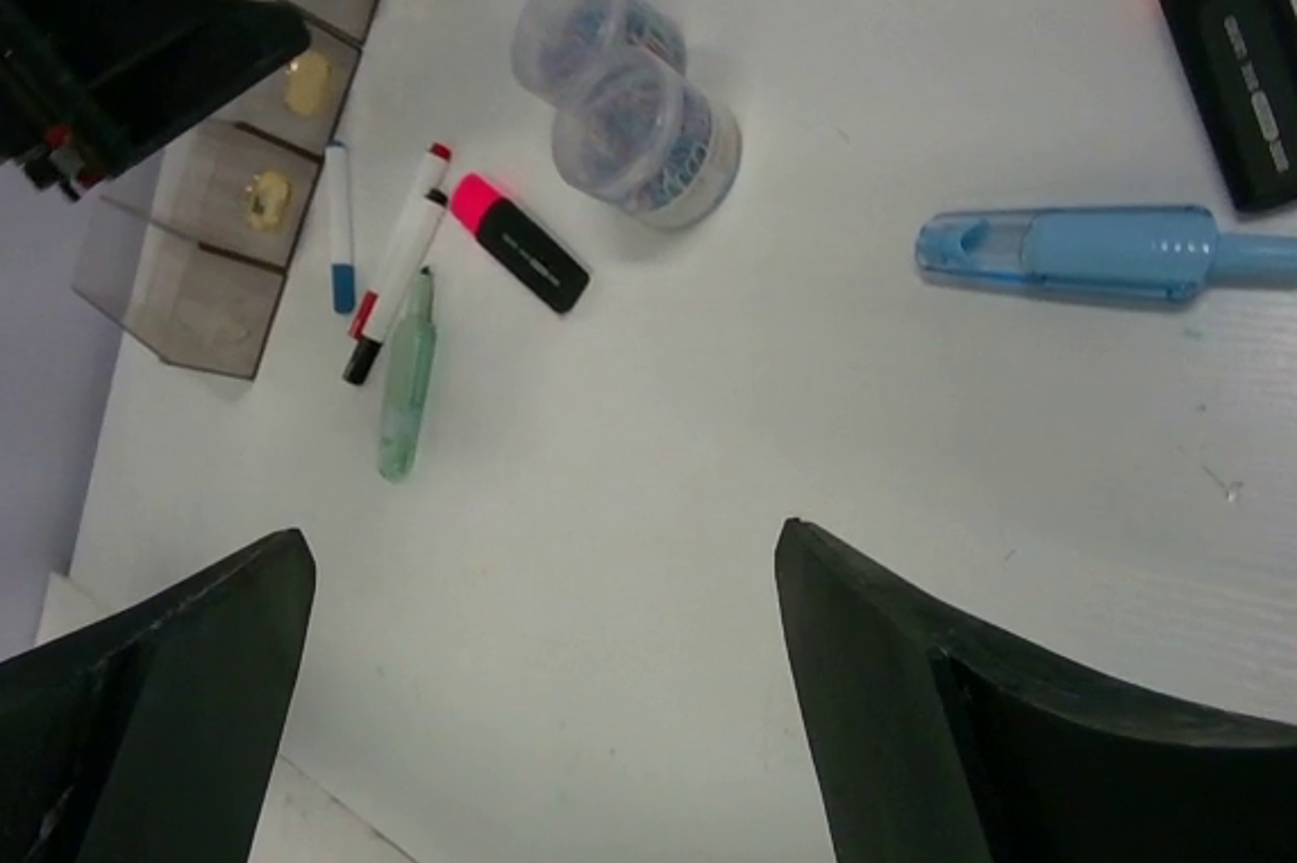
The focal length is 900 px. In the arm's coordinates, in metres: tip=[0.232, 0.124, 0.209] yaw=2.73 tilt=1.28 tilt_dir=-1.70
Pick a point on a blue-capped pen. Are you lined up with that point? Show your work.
Blue-capped pen: at (1143, 255)
Going straight down, the gripper lands at: (964, 613)
Error right in the image ≈ 0.069 m
Error up in the image ≈ 0.094 m
Image right, in the arm's axes = (cos(yaw), sin(yaw)) = (cos(2.73), sin(2.73)) = (-0.916, 0.400)
Image up, in the arm's axes = (-sin(yaw), cos(yaw)) = (-0.400, -0.916)
Move = error right * image right + error up * image up = 0.069 * (-0.916, 0.400) + 0.094 * (-0.400, -0.916) = (-0.101, -0.059) m
Target = tip + move = (0.232, 0.124) + (-0.101, -0.059) = (0.131, 0.065) m
Length of the move = sqrt((-0.101)^2 + (-0.059)^2) = 0.117 m
Lined up (within 0.02 m)? 0.117 >= 0.02, so no
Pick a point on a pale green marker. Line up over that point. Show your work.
Pale green marker: at (416, 339)
Going straight down, the gripper lands at: (964, 613)
Error right in the image ≈ -0.259 m
Error up in the image ≈ 0.161 m
Image right, in the arm's axes = (cos(yaw), sin(yaw)) = (cos(2.73), sin(2.73)) = (-0.916, 0.400)
Image up, in the arm's axes = (-sin(yaw), cos(yaw)) = (-0.400, -0.916)
Move = error right * image right + error up * image up = -0.259 * (-0.916, 0.400) + 0.161 * (-0.400, -0.916) = (0.173, -0.251) m
Target = tip + move = (0.232, 0.124) + (0.173, -0.251) = (0.405, -0.127) m
Length of the move = sqrt(0.173^2 + (-0.251)^2) = 0.305 m
Already lined up (within 0.02 m)? 0.305 >= 0.02, so no
